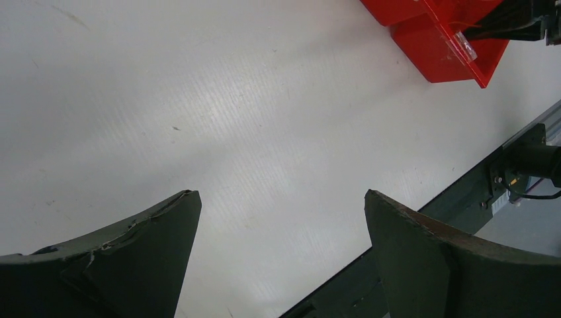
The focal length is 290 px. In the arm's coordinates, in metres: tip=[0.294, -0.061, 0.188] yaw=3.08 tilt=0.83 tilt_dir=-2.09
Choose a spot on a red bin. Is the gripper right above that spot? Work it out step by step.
Red bin: pixel (427, 23)
Going straight down, the gripper lands at: (214, 158)
Gap right in the image ≈ 0.229 m
Gap up in the image ≈ 0.147 m
Image right, in the arm's axes = (cos(yaw), sin(yaw)) = (cos(3.08), sin(3.08)) = (-0.998, 0.062)
Image up, in the arm's axes = (-sin(yaw), cos(yaw)) = (-0.062, -0.998)
Move = gap right · image right + gap up · image up = 0.229 · (-0.998, 0.062) + 0.147 · (-0.062, -0.998) = (-0.238, -0.133) m
New position = tip + move = (0.294, -0.061) + (-0.238, -0.133) = (0.056, -0.194) m
Distance to move = √((-0.238)² + (-0.133)²) = 0.273 m
Lined up (within 0.02 m)? 0.273 ≥ 0.02, so no
